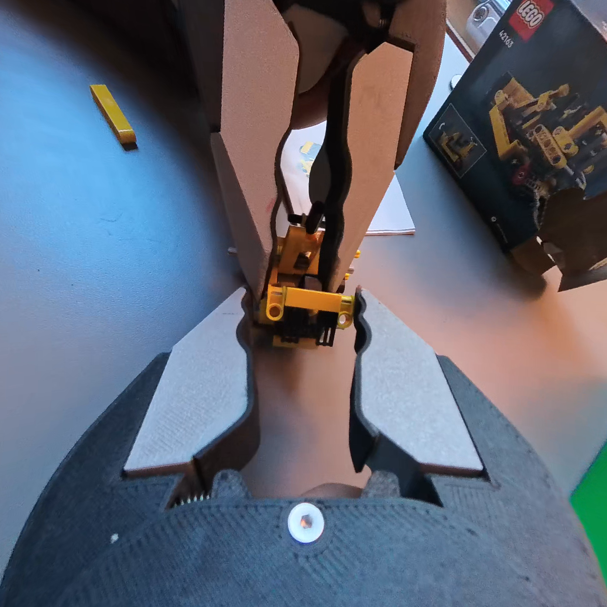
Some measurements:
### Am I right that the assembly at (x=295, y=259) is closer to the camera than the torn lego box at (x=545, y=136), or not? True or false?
true

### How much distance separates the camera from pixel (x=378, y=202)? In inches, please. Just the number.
5.1

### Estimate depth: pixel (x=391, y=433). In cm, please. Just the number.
6.7

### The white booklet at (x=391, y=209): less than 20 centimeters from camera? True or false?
false

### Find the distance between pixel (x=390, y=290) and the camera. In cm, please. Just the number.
20.8

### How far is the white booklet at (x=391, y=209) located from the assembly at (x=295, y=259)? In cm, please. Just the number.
12.7

